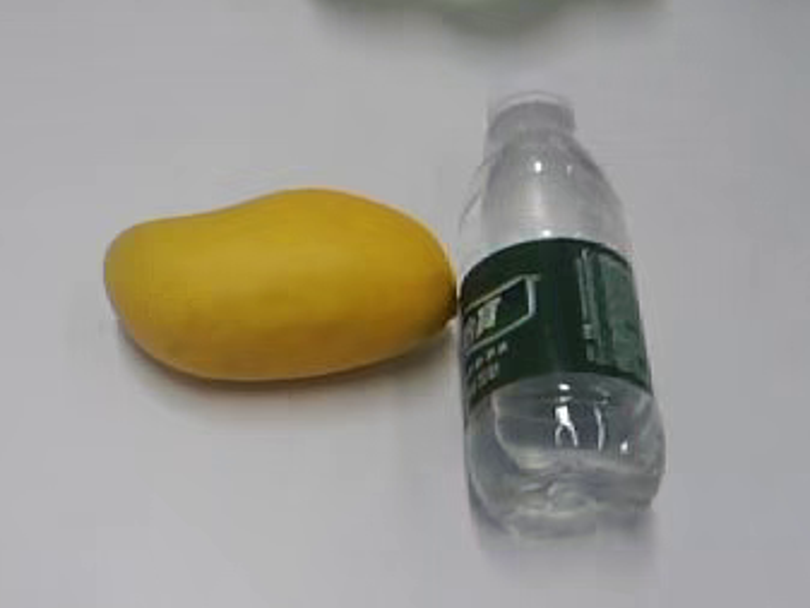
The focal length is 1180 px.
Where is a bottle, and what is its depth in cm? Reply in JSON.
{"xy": [563, 424], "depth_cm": 35.4}
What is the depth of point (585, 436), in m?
0.352
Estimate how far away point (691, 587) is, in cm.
38.0
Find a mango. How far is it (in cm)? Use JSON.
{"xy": [292, 284], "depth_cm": 38.0}
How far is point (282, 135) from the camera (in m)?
0.487
